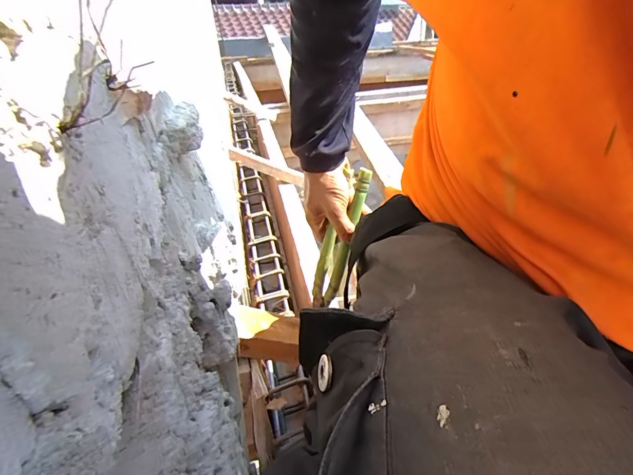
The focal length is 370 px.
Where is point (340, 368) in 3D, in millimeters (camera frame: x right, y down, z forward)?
(12, 63, 177)

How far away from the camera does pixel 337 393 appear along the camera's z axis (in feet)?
0.553

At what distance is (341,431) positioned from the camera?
0.143 metres

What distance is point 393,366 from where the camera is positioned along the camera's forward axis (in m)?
0.158

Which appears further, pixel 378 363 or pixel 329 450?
pixel 378 363

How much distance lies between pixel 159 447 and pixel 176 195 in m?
0.198

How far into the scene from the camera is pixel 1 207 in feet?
0.314

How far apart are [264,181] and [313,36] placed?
2.973 ft

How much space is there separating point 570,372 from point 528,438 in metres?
0.038

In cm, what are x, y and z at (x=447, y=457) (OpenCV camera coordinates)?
(4.0, 6.7, 11.1)

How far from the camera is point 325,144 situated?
1.479 ft

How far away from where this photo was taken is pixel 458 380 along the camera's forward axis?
0.430ft

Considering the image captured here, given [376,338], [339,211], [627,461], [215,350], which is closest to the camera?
[627,461]

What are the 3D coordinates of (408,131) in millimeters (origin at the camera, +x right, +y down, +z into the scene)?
(505, -575, 1973)

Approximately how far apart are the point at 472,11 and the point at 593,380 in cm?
14.6

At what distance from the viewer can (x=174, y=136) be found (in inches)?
13.13

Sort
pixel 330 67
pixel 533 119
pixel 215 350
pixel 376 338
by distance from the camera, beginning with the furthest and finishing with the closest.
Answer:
pixel 330 67 → pixel 215 350 → pixel 376 338 → pixel 533 119

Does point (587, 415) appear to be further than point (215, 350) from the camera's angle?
No

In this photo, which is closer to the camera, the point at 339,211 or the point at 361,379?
the point at 361,379

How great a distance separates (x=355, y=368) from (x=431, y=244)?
100 mm

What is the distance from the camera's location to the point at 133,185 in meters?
0.208

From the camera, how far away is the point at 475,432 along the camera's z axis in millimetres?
112

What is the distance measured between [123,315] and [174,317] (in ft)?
0.279
